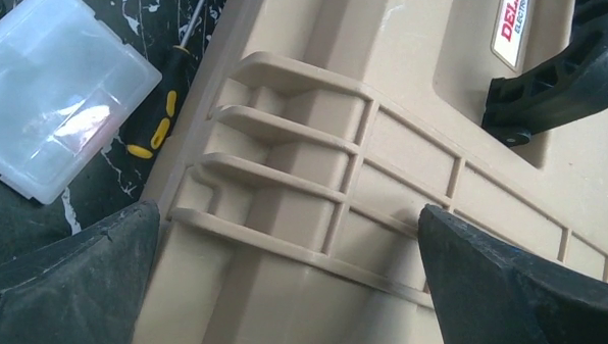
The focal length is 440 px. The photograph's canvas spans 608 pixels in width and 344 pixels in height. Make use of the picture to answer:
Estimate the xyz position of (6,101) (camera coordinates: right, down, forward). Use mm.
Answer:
(-162, -38, 233)

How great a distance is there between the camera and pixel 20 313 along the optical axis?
0.074m

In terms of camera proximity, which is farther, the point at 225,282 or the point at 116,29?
the point at 116,29

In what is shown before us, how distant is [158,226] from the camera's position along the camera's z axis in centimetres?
14.7

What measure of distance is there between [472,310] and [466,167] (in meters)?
0.076

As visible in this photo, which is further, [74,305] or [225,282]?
[225,282]

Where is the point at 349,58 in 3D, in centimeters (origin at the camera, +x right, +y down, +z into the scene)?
(1.5, -3.8, 14.7)

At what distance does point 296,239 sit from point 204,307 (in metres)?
0.037

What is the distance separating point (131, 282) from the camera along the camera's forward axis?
124mm

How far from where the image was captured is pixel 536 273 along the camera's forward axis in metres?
0.088

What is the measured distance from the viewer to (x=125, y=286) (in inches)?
4.74

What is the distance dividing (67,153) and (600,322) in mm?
259

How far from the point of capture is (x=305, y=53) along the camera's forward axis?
15.8cm

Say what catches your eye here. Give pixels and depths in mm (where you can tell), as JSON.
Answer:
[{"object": "toolbox", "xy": [358, 167], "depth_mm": 139}, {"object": "clear plastic box", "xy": [38, 100]}, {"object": "screwdriver", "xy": [163, 96], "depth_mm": 304}]

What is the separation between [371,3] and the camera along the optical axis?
0.153 metres

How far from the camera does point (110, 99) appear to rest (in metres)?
0.263
